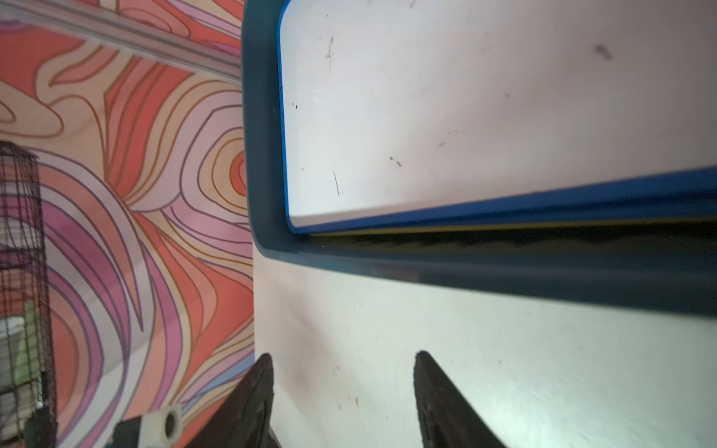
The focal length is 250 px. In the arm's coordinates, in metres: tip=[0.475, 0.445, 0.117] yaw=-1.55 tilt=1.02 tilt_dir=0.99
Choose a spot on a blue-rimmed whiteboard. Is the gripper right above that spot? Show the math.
Blue-rimmed whiteboard: at (461, 111)
Going straight down, the gripper lands at: (477, 318)
Gap right in the picture ≈ 0.015 m (as if seen from straight overhead; perspective puts the point's pixel left of the landing spot)
Gap up in the picture ≈ 0.102 m
Picture right, in the arm's axes = (cos(yaw), sin(yaw)) = (cos(-1.55), sin(-1.55)) = (0.021, -1.000)
Picture up, in the arm's axes = (-sin(yaw), cos(yaw)) = (1.000, 0.021)
Move = gap right × picture right + gap up × picture up = 0.015 × (0.021, -1.000) + 0.102 × (1.000, 0.021) = (0.102, -0.013) m
Goal = tip + move = (0.475, 0.445) + (0.102, -0.013) = (0.577, 0.432) m
Length of the move = √(0.102² + (-0.013)²) = 0.103 m
Lined up (within 0.02 m)? 0.103 ≥ 0.02, so no
